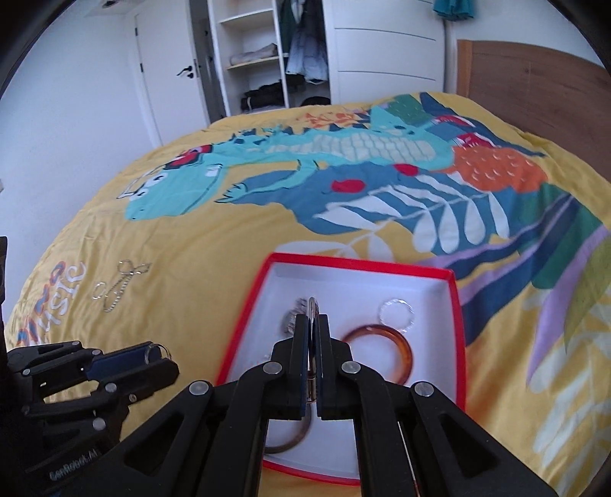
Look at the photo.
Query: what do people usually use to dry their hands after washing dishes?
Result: a kitchen towel
Query: In terms of distance to the camera, which is greater: the spot at pixel (125,171) or the spot at pixel (383,183)?
Result: spot at pixel (125,171)
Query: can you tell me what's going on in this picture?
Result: a black gripper is held over a white tray with some bracelet-like rings in it, on a bed with a colourful yellow cover, with a wardrobe and a door in the background.
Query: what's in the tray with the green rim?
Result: the rim is red, not green; it holds bracelet-like rings
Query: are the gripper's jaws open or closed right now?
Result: closed, or very nearly
